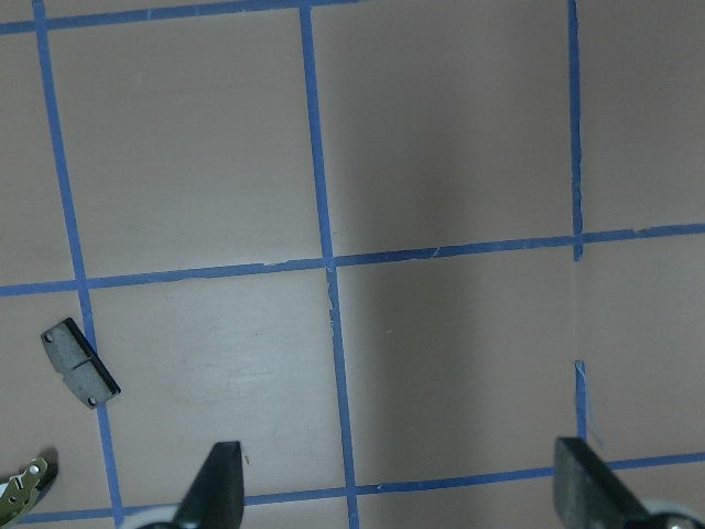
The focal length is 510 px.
> What distance is there between the surface at (281, 71) and the surface at (408, 289)?
~0.237 m
> What distance is there between the surface at (451, 185) and the surface at (372, 320)?
~0.151 m
> What distance is there between the surface at (191, 418) and the surface at (492, 445)?
~0.308 m
> What's the distance to the surface at (492, 445) from the camera position?
~0.524 m
> Estimate the camera's range to the surface at (372, 320).
~0.504 m
> distance camera the surface at (451, 185)
~0.488 m
> Please tell me the depth of the surface at (156, 189) as seen from the camera.
~0.483 m
> Tell me the distance from the viewpoint to the surface at (191, 418).
~0.514 m
